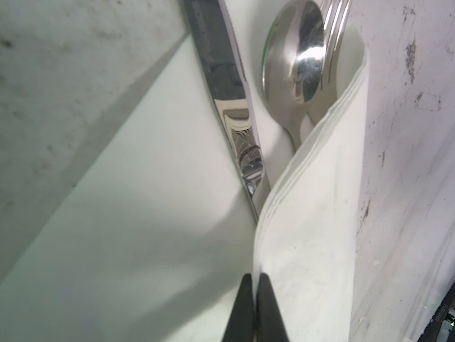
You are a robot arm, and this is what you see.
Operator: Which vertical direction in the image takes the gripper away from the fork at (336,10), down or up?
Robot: Down.
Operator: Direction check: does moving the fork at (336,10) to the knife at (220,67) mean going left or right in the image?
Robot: Left.
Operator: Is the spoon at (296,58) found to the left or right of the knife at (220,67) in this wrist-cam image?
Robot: Right.
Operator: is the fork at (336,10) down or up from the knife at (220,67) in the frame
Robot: Up.
